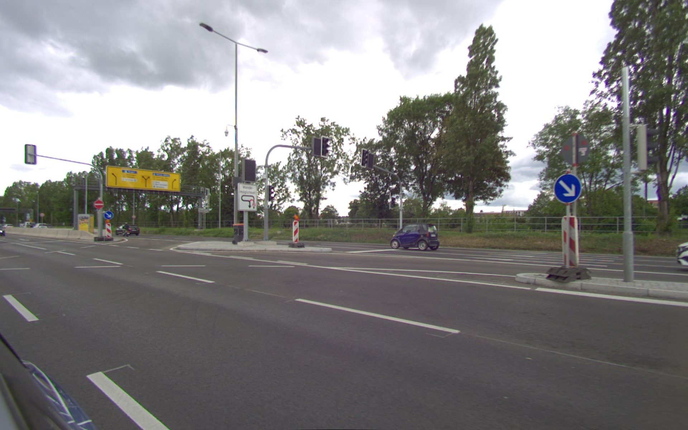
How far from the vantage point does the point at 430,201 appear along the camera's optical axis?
38597mm

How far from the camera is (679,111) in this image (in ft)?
60.4

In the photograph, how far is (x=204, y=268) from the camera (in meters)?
11.0

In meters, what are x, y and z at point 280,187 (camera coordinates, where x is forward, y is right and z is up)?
(53.38, -8.65, 3.82)

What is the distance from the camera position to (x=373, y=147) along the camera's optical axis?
3774 cm

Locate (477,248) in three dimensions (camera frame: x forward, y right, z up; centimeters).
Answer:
(2448, 949, -228)

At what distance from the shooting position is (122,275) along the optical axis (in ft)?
32.8

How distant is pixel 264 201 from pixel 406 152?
58.4ft

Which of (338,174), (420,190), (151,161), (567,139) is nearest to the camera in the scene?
(567,139)

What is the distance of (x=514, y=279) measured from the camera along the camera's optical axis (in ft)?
26.8

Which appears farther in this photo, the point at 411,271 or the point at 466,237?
the point at 466,237

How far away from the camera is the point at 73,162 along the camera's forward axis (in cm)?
2573

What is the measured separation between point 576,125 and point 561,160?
501 centimetres

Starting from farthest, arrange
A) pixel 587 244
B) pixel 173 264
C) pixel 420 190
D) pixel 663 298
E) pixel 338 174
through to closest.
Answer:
pixel 338 174
pixel 420 190
pixel 587 244
pixel 173 264
pixel 663 298

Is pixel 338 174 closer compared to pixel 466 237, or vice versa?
pixel 466 237

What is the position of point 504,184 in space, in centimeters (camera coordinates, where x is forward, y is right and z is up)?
(3210, 1491, 260)

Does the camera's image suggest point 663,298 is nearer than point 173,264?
Yes

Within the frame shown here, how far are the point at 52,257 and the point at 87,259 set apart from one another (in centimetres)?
243

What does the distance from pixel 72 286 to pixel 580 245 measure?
79.2ft

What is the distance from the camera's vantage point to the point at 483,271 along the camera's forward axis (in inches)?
391

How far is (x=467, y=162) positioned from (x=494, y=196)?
906 centimetres

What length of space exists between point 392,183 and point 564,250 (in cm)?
2242

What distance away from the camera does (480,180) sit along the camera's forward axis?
1261 inches
